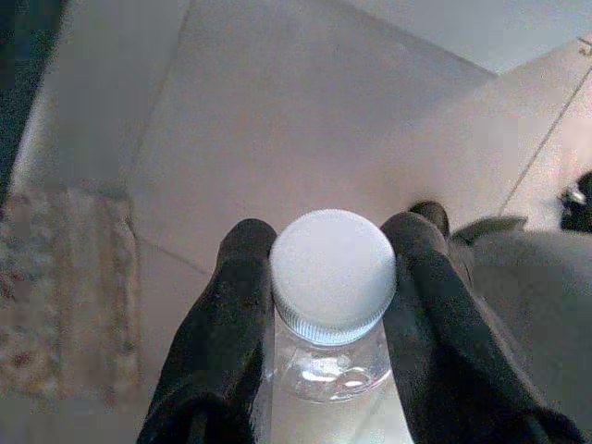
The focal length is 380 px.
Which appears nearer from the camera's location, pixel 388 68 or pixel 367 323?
pixel 367 323

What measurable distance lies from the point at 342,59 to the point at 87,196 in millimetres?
487

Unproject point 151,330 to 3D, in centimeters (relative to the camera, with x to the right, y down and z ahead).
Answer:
(-26.7, 19.7, 67.8)

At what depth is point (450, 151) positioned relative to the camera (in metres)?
0.57

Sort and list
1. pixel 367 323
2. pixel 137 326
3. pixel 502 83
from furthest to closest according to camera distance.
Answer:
pixel 137 326, pixel 502 83, pixel 367 323

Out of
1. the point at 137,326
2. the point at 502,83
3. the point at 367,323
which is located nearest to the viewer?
the point at 367,323

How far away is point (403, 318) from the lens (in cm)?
7.6

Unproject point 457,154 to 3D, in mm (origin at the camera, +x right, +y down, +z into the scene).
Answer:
(240, -101, 572)

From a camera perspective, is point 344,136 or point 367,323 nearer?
point 367,323

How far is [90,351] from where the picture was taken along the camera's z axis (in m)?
0.68

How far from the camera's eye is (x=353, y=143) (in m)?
0.59

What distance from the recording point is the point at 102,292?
66.6 cm

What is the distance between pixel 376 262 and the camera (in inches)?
3.26

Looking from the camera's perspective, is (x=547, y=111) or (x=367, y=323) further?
(x=547, y=111)

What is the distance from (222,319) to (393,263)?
40mm

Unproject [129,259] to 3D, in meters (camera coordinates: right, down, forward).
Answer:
(-0.296, 0.067, 0.657)

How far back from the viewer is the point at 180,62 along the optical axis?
0.62 metres

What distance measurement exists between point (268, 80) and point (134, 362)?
21.60 inches

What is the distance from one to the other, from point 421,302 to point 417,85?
56.5cm

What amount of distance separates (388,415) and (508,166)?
0.47 meters

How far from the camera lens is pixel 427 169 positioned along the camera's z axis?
581mm

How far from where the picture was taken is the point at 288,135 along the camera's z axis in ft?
2.00

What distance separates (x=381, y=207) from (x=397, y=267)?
530 millimetres
